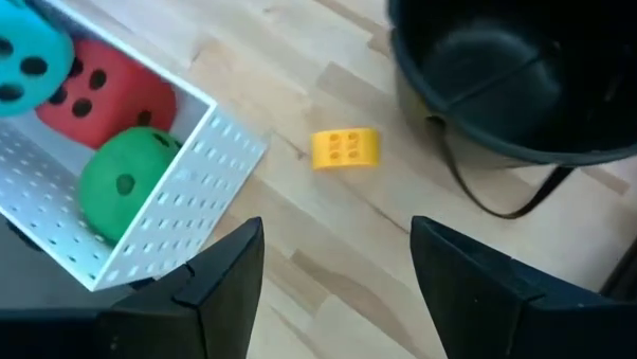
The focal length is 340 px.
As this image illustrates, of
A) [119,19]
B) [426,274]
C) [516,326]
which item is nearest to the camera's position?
[516,326]

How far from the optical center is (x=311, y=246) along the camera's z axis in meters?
0.318

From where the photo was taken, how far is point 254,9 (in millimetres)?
354

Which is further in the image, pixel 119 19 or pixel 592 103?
pixel 119 19

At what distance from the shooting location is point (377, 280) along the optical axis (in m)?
0.307

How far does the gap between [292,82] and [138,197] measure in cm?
17.6

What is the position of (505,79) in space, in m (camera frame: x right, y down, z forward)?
(0.164, -0.087, 0.304)

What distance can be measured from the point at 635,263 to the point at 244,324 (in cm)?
32.9

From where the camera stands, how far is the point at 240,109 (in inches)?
13.53

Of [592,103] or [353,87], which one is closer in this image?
[592,103]

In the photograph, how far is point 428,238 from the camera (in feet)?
0.302

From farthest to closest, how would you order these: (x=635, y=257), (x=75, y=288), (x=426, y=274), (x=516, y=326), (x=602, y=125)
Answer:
(x=75, y=288)
(x=635, y=257)
(x=602, y=125)
(x=426, y=274)
(x=516, y=326)

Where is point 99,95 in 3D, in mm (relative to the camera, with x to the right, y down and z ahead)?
(-175, -67, 269)

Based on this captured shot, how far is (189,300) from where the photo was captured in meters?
0.059

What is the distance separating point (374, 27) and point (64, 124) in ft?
0.940

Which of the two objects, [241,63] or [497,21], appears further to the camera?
[241,63]

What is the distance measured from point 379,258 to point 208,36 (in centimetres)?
28.3

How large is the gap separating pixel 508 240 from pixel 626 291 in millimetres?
88

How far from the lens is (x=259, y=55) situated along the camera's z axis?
34.7 cm

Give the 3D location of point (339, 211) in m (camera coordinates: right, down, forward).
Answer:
(0.019, 0.029, 0.318)

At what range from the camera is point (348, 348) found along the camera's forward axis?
11.96 inches

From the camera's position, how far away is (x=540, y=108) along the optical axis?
0.959 ft

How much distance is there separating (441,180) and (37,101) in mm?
334
